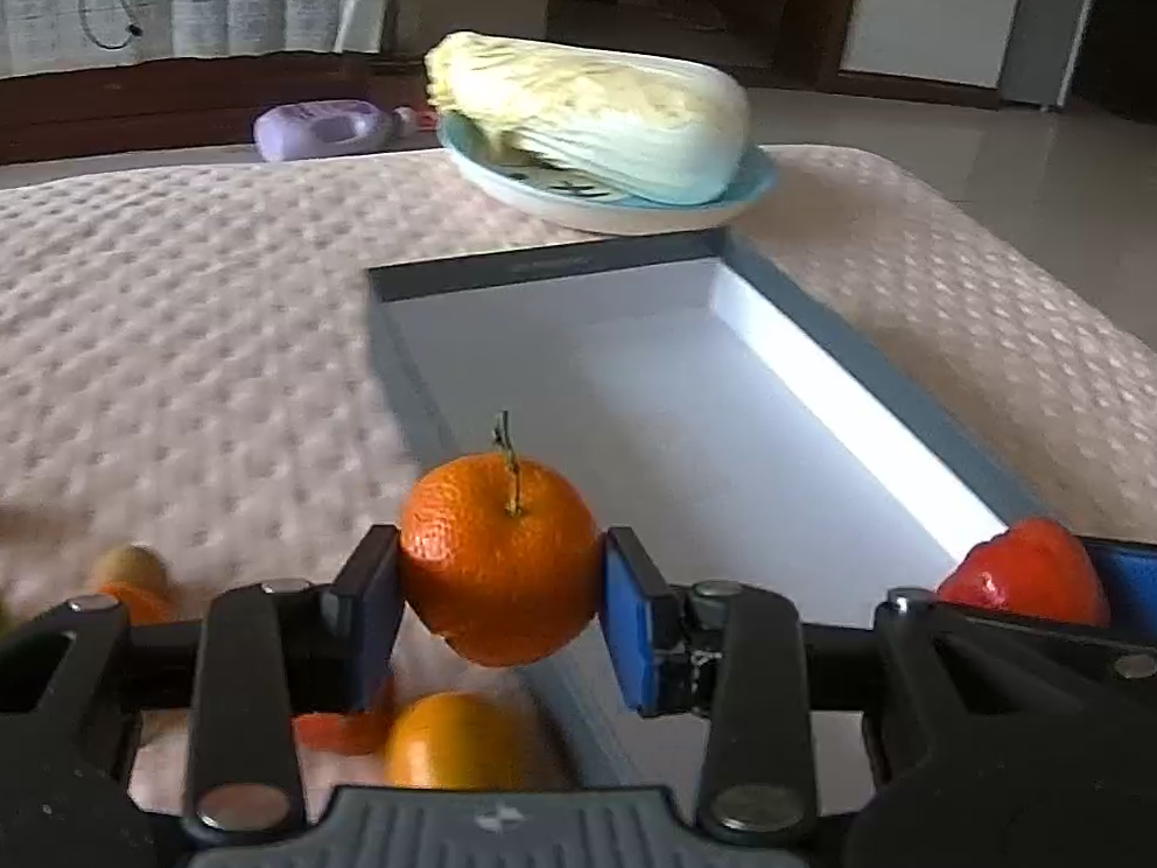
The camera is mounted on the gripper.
- Could you estimate how far the stem is from the camera, in cm? A rough figure will do.
= 15
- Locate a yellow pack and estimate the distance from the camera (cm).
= Not in view.
- Looking at this photo, what's the depth of the napa cabbage, in cm? A rough figure will do.
= 48
- At which pixel can you see a blue plate, and how far away, in cm?
= (750, 186), 49 centimeters
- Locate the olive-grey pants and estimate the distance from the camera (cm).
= Can't see any olive-grey pants.
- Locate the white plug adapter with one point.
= Not visible.
